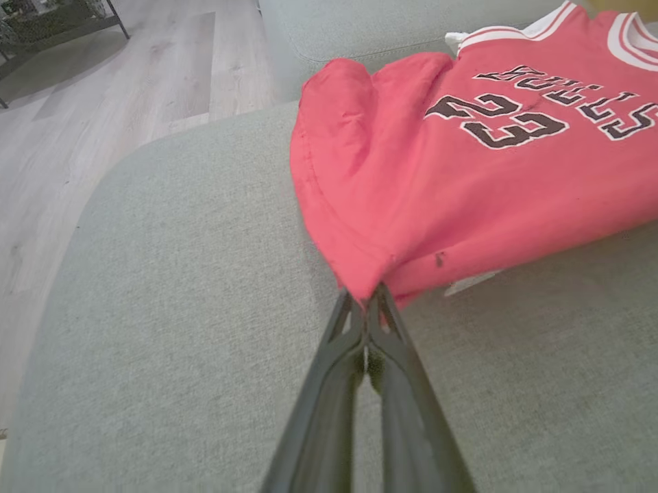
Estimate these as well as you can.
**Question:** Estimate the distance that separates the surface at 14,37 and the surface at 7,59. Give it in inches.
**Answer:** 10.1 inches

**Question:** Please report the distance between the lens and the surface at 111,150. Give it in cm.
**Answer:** 106.0 centimetres

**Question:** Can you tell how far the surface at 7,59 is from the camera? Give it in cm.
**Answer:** 161.9 centimetres

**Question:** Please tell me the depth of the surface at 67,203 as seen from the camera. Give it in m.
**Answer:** 0.937 metres

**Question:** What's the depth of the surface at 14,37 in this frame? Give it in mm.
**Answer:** 1751 millimetres

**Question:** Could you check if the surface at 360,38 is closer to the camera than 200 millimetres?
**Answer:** No

